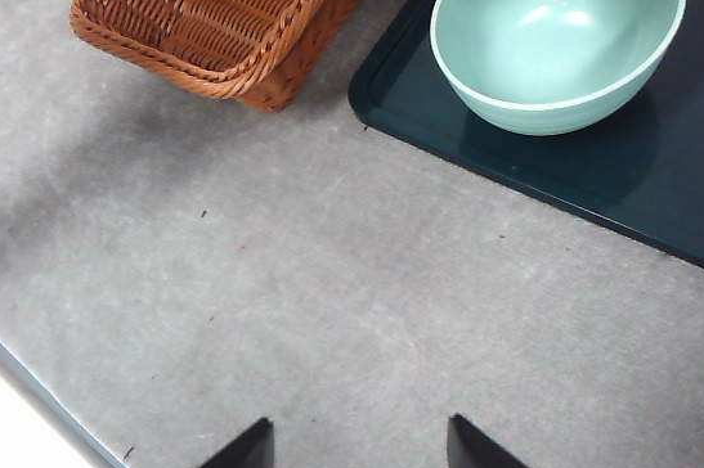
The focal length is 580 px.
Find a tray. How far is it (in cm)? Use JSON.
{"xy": [666, 172], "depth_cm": 29.9}
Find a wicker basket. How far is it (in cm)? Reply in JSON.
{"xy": [206, 54], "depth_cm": 42.8}
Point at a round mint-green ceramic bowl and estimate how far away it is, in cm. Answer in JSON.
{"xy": [543, 61], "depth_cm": 33.9}
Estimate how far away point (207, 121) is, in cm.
41.7
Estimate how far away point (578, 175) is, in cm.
31.4
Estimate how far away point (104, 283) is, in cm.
39.3
